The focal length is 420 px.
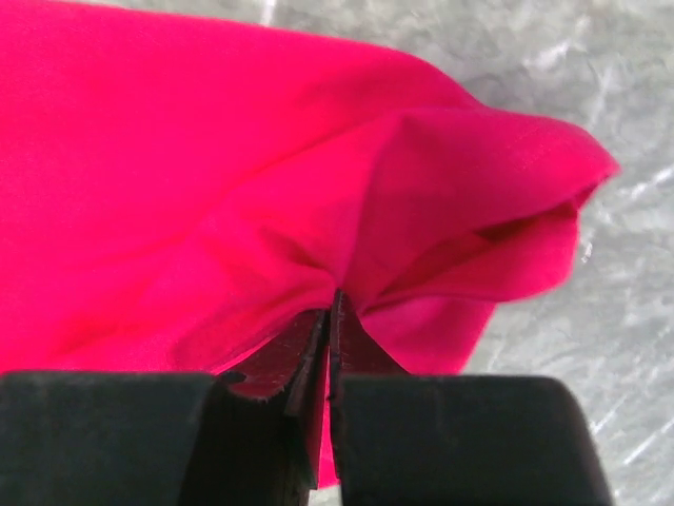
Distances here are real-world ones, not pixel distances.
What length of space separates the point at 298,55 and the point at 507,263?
0.105m

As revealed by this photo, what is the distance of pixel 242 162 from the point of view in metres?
0.135

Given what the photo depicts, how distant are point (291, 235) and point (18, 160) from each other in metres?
0.084

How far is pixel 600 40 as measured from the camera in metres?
0.144

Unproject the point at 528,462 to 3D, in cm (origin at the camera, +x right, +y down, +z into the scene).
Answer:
(1.3, 1.5, 2.9)

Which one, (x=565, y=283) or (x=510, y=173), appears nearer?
(x=510, y=173)

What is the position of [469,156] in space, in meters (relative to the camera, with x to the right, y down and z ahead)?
(0.042, -0.032, 0.140)

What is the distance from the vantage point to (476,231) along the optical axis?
0.156m

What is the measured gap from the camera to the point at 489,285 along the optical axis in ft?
0.525

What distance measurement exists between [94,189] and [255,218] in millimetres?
51

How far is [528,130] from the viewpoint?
139mm

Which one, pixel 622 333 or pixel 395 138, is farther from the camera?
pixel 622 333

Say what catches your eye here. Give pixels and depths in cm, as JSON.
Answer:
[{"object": "fabric", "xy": [211, 179], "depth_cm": 13.5}]

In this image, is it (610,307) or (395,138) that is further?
(610,307)

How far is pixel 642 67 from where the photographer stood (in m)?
0.152

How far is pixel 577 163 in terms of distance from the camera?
147mm

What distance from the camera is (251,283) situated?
142 mm
